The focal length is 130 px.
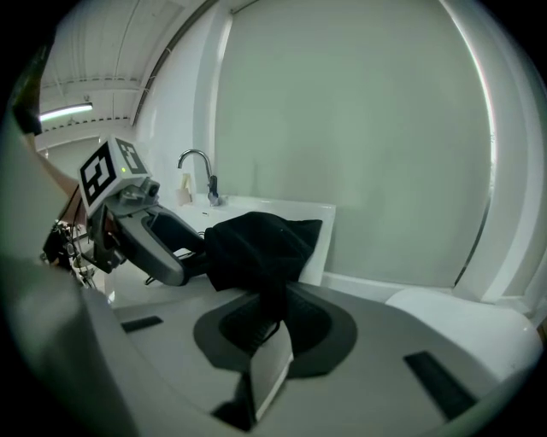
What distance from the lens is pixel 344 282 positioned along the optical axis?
1.884 feet

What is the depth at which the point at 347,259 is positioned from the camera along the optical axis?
1.829ft

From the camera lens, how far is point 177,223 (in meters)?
0.171

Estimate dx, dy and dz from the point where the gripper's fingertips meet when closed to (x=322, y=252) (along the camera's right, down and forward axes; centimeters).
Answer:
(9.1, 1.0, 11.2)

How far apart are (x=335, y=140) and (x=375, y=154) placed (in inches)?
6.55

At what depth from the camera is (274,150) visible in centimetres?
57.3

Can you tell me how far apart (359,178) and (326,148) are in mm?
183

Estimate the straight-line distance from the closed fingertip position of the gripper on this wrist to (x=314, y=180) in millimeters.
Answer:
507

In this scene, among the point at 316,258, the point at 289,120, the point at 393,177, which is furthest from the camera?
the point at 289,120

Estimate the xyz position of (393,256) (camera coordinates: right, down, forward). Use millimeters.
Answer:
(533, 180, 449)

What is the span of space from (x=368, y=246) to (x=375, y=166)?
339mm

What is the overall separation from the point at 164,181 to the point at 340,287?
159.6 cm

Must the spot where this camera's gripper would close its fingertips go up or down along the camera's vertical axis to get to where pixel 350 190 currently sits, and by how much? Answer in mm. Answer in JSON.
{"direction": "up", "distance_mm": 160}

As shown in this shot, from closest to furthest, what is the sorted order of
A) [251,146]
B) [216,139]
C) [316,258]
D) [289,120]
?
1. [316,258]
2. [289,120]
3. [251,146]
4. [216,139]

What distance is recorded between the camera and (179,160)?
0.444 metres

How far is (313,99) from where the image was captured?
424 mm

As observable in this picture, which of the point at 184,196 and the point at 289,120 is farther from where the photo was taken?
the point at 184,196

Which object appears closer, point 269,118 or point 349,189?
point 349,189

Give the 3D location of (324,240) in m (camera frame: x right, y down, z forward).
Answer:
(0.100, 0.048, 0.253)

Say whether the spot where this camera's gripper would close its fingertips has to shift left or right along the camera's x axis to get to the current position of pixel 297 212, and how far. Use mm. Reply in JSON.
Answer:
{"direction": "right", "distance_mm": 83}

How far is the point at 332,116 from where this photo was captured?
41.7 cm

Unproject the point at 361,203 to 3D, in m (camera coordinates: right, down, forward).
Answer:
(0.353, -0.055, 0.470)

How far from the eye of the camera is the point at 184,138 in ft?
2.148

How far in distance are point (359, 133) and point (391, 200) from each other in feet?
0.956

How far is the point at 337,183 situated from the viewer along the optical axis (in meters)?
0.495

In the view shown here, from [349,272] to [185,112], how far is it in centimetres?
137.1

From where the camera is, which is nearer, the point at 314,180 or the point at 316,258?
the point at 316,258
